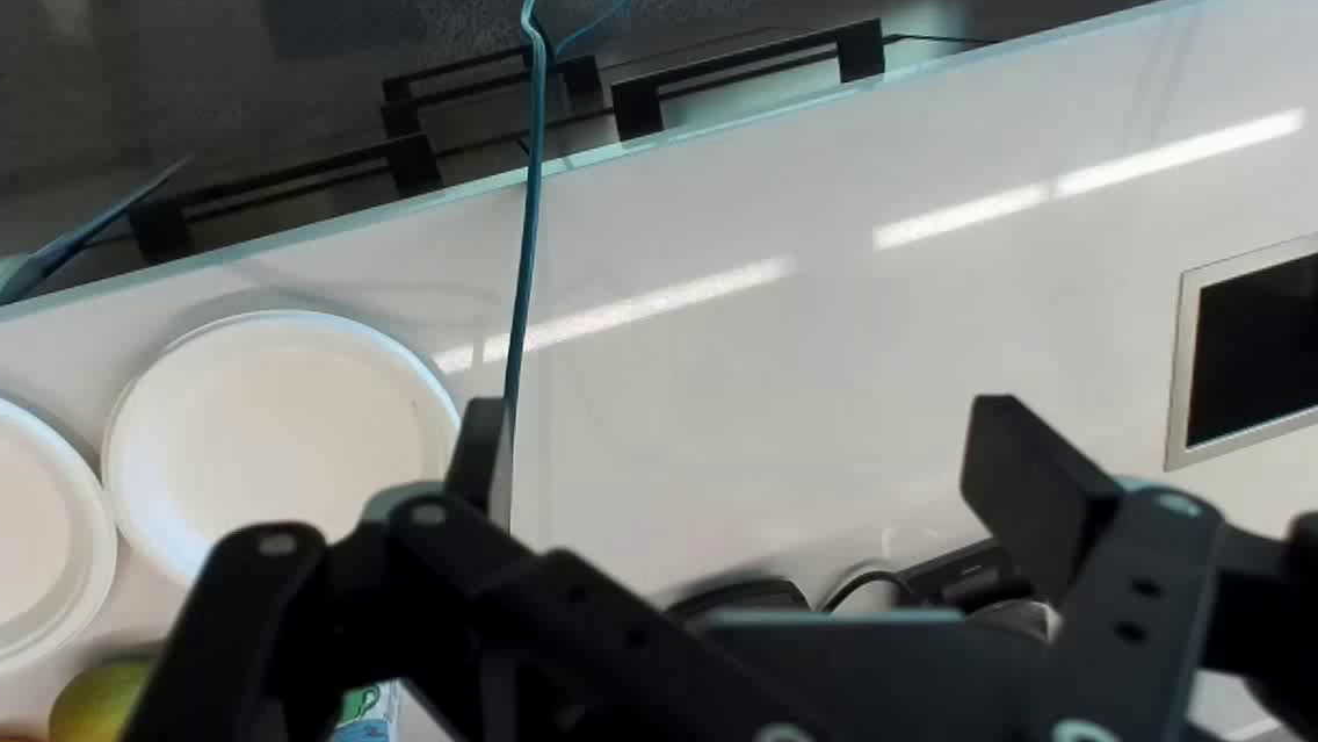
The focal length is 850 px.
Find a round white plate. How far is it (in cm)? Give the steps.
Location: (289, 415)
Endpoints: (103, 481), (438, 382)
Size in pixels = sqrt((438 - 103)^2 + (481 - 382)^2) = 349 px
True size ≈ 22.3 cm
Depth = focal length * true size / size in pixels = 850 * 22.3 / 349 = 54.3 cm
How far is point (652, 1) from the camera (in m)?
1.409
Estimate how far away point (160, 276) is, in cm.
51.7
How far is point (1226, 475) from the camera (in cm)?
74.5
